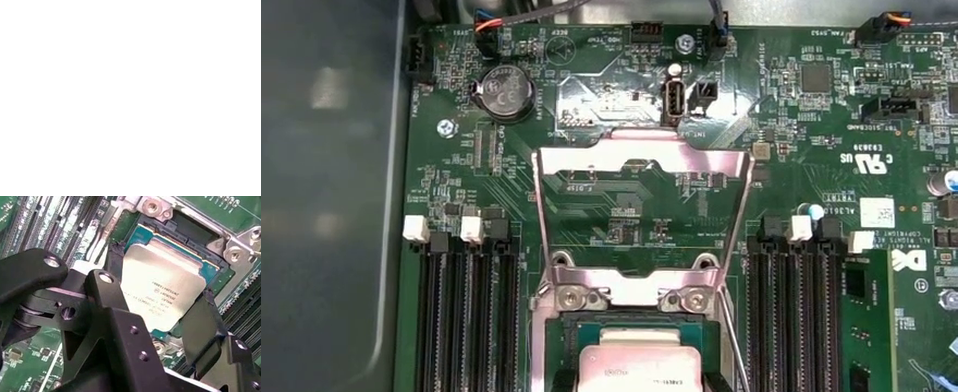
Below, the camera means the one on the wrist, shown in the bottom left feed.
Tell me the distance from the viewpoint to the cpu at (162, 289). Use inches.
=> Approx. 5.9 in.
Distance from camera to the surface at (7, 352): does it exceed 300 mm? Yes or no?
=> No.
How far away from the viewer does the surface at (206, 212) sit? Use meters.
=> Approx. 0.139 m.
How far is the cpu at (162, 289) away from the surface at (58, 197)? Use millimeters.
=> Approx. 65 mm.
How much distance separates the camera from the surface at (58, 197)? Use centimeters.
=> Approx. 13.5 cm.
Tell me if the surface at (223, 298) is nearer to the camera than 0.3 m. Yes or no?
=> Yes.
